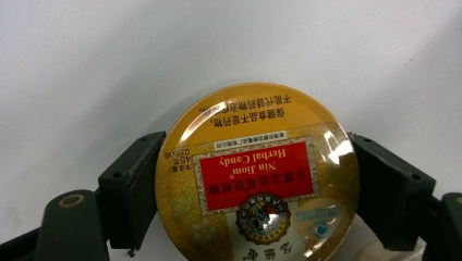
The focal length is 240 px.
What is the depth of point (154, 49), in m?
0.102
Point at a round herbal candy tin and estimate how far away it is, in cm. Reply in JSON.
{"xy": [257, 176], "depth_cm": 7.0}
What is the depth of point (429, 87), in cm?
10.2
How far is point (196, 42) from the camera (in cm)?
10.2
